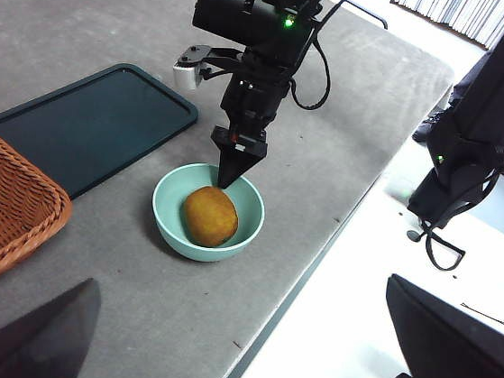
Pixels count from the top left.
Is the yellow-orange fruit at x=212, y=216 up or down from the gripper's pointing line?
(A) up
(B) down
B
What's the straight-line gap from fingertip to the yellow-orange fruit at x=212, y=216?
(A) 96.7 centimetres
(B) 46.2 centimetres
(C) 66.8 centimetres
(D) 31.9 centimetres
D
